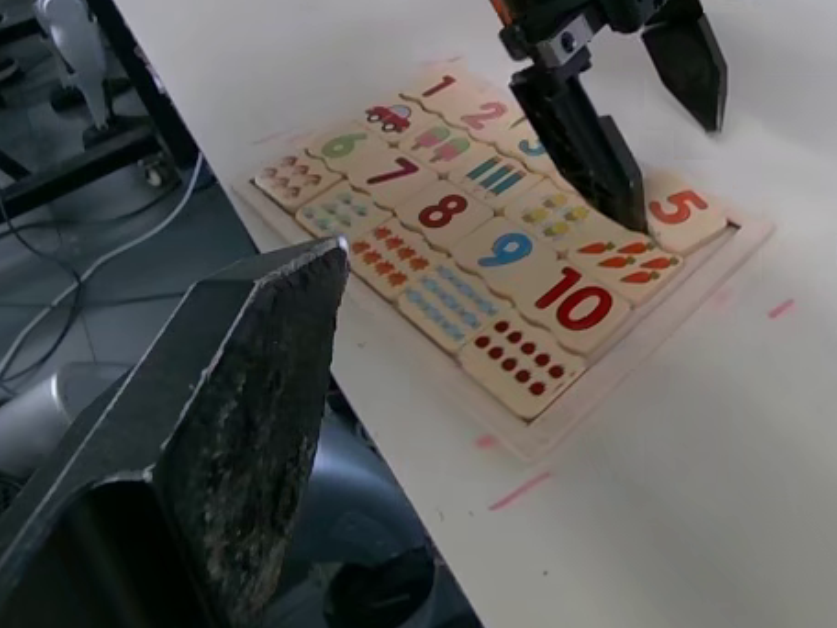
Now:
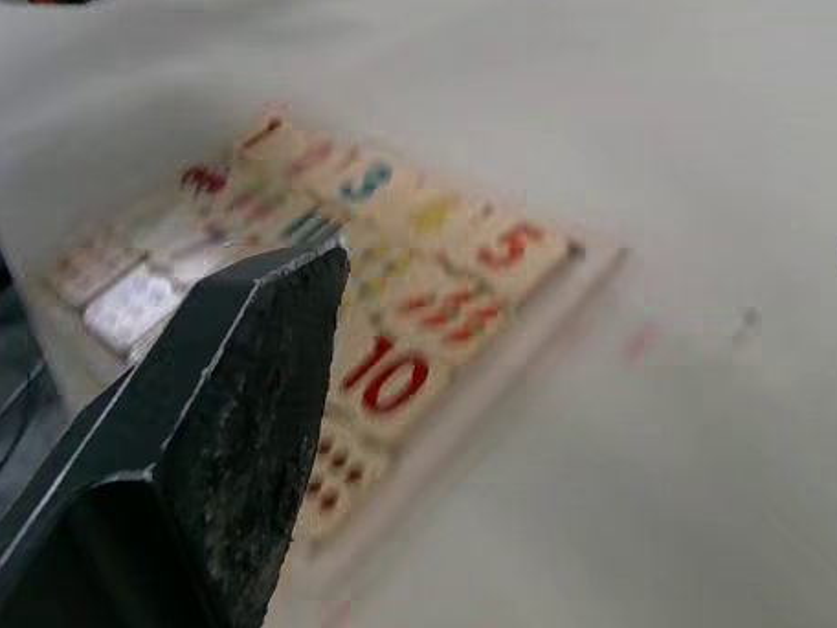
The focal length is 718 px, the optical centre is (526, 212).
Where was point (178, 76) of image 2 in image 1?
[352, 24]
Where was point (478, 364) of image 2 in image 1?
[651, 303]
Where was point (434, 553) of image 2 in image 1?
[621, 438]
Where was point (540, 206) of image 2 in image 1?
[698, 185]
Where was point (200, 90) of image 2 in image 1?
[375, 40]
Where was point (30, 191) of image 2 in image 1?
[224, 106]
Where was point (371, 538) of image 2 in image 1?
[568, 421]
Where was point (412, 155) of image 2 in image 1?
hidden
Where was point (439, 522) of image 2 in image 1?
[624, 417]
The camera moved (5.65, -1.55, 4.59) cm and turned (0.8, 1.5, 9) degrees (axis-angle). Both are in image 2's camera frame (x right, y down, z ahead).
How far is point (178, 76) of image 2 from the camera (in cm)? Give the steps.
Same point in image 1: (352, 24)
Lens distortion: small
With the camera's turn undone = (352, 24) rotated by (-0.8, -1.5, -9) degrees = (306, 64)
Parallax in x = 306 − 178 = 128 px
Pixels from centre = 306 − 526 = -220 px
Depth = (focal length × move right − pixels from centre × move ahead) ÷ parallax = (718 × 5.65 − (-220) × 4.59) ÷ 128 = (4056.7 − (-1009.8)) ÷ 128 = 5066.5 ÷ 128 = 39.6 cm
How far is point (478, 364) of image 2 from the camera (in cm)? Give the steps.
Same point in image 1: (651, 303)
Lens distortion: small
With the camera's turn undone = (651, 303) rotated by (-0.8, -1.5, -9) degrees = (645, 294)
Parallax in x = 645 − 478 = 167 px
Pixels from centre = 645 − 526 = 119 px
Depth = (focal length × move right − pixels from centre × move ahead) ÷ parallax = (718 × 5.65 − 119 × 4.59) ÷ 167 = (4056.7 − 546.21) ÷ 167 = 3510.49 ÷ 167 = 21.0 cm
